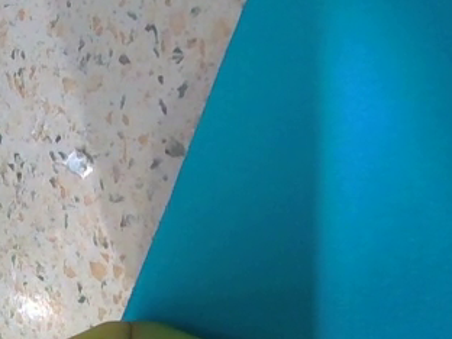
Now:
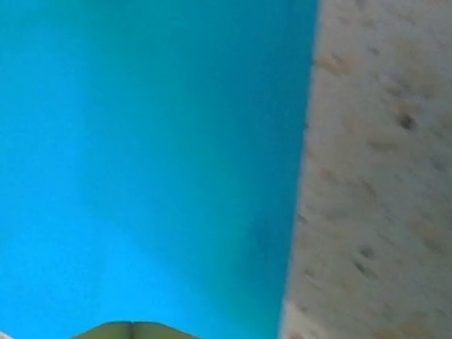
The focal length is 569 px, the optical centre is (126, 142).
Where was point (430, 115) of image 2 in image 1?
out of view
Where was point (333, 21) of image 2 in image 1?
out of view
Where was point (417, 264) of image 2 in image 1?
out of view
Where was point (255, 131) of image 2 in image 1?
out of view
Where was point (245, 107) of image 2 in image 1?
out of view
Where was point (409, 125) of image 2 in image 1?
out of view
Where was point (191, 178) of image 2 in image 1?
out of view
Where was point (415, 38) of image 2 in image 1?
out of view
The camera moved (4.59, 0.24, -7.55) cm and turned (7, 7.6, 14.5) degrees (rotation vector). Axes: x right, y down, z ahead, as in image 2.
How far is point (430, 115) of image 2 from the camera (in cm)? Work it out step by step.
Match in image 1: out of view, so can't triangulate
Depth ≈ 8.3 cm
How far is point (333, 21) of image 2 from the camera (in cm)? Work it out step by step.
Match in image 1: out of view, so can't triangulate
Depth ≈ 9.1 cm
